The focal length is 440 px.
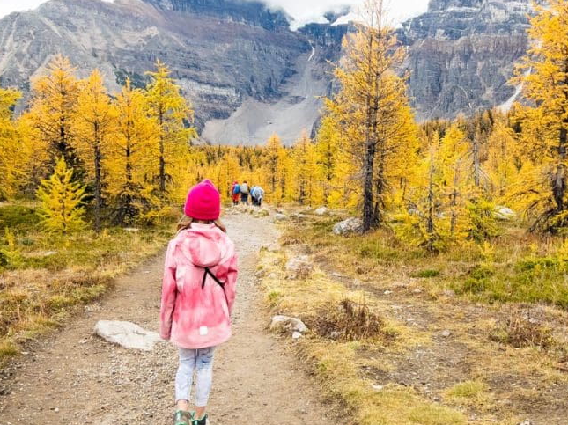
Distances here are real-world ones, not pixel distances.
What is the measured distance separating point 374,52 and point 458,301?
556 inches

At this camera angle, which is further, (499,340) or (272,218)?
(272,218)

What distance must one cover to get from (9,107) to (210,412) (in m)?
23.1

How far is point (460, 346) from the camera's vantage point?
8.39 meters

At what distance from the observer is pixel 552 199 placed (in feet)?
60.9

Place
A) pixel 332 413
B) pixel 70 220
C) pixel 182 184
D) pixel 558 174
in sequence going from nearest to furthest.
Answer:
pixel 332 413 < pixel 558 174 < pixel 70 220 < pixel 182 184

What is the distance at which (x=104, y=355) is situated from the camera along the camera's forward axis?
29.6ft

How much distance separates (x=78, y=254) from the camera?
57.8 feet

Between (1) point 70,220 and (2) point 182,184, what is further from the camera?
(2) point 182,184

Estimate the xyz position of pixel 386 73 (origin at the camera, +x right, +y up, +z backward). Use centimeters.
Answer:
(510, 690, -2130)

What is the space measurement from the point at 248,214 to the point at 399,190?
15915mm

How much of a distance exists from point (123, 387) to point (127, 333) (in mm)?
2392

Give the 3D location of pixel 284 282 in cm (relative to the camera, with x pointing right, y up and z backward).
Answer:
(5, -207, -1343)

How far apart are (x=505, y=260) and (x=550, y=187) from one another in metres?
6.71

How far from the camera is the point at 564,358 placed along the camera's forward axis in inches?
288

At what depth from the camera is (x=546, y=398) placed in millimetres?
6060

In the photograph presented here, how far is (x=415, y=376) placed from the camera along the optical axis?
7.19 m

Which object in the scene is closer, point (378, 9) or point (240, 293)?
point (240, 293)

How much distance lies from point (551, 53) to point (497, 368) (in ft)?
51.5

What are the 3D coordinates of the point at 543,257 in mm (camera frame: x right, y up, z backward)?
(8716, -1506, -14140)

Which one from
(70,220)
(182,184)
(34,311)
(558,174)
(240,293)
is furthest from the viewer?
(182,184)

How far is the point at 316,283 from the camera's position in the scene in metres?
13.2

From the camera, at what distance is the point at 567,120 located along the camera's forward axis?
57.8 ft
